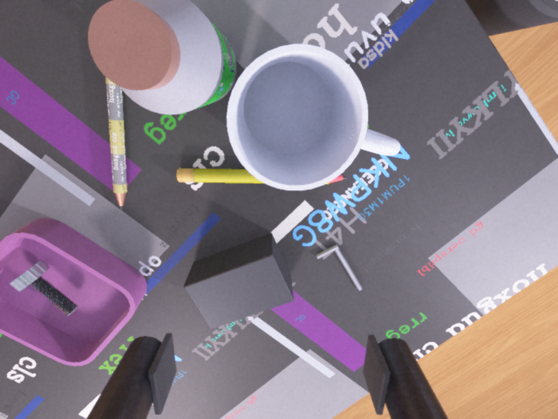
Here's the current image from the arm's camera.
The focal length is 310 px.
Q1. Need the closer of the tray seen at (72,281) and the pen seen at (117,140) to the camera. Answer in a sentence.
A1. The pen is the nearer one.

Q2. Along the viewing direction, how far away is the marker seen at (222,175)? Tell me briefly.
A2. About 10.0 inches.

Q3. please estimate depth for the box seen at (240,282)
Answer in a sentence.
A3. That's 10.2 inches.

Q4. How far back from the lens is the mug seen at (301,118)? Answer in a sentence.
A4. I'd estimate 9.7 inches.

